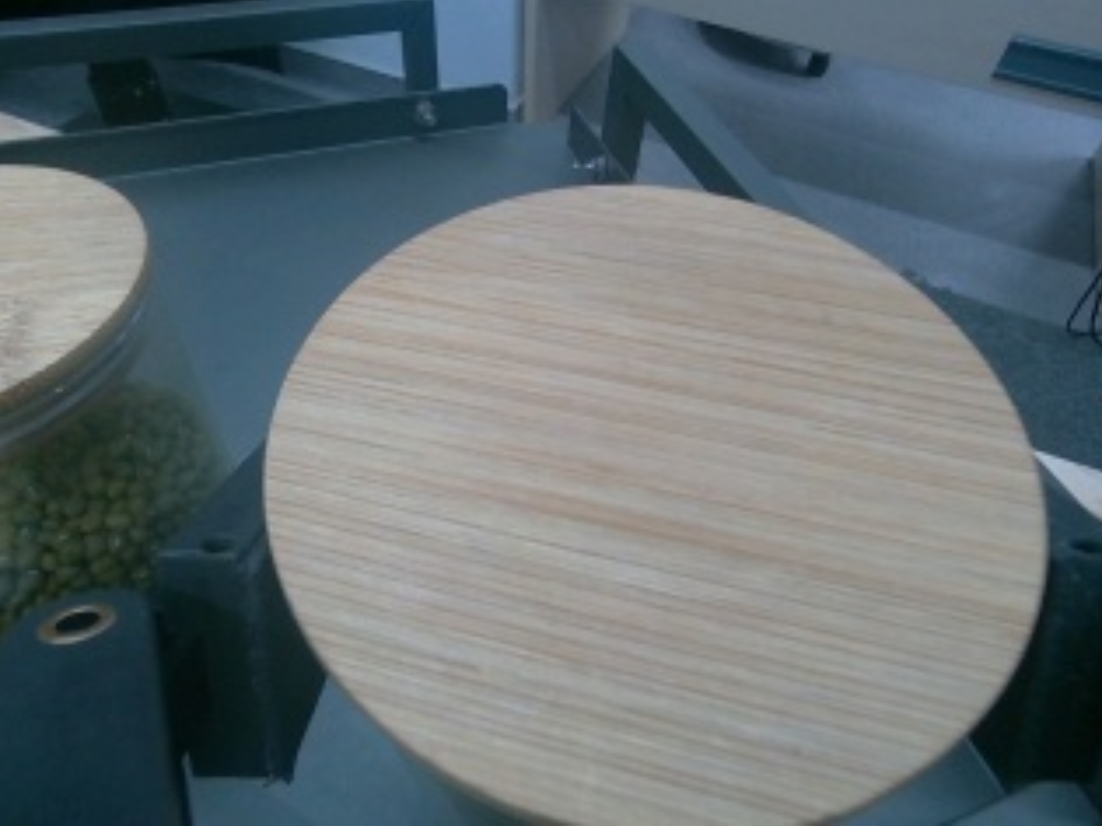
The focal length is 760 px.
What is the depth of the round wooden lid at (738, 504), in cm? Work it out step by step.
Actual size ≈ 7.0 cm
Edge pixels: (267, 504), (1040, 504)
Size in pixels = 1040 − 267 = 773 px
Depth = focal length × actual size / size in pixels = 760 × 7.0 / 773 = 6.9 cm
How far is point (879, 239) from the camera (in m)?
1.491
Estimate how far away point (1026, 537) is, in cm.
6.7
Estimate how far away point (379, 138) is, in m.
0.299
